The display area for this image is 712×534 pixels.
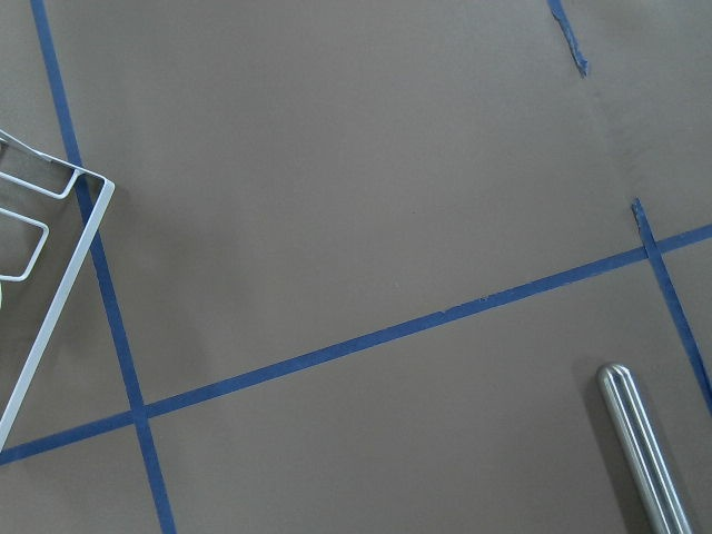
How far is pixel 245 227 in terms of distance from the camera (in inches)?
15.53

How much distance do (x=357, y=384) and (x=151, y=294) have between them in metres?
0.168

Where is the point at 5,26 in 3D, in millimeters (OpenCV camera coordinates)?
(-285, -198, 416)

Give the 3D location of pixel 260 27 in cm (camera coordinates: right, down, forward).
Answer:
(-7.7, -19.5, 41.6)

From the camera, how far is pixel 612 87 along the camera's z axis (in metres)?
0.410

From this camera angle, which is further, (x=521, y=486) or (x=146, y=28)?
(x=146, y=28)

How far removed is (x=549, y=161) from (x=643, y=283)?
116mm

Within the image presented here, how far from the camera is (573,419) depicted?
376mm

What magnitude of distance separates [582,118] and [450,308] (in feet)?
0.604

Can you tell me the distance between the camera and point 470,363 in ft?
1.252

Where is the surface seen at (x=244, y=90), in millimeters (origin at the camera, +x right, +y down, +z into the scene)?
(-89, -142, 409)

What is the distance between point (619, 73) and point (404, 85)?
172mm

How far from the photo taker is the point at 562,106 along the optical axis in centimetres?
40.8

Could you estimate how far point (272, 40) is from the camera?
414 millimetres

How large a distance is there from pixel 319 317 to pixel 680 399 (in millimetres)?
272

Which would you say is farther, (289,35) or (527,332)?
(289,35)

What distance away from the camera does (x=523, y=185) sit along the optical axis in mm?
399

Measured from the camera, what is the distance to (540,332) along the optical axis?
15.14 inches

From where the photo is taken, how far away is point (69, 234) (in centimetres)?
39.2

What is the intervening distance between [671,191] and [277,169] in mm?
305

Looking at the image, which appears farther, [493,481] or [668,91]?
[668,91]
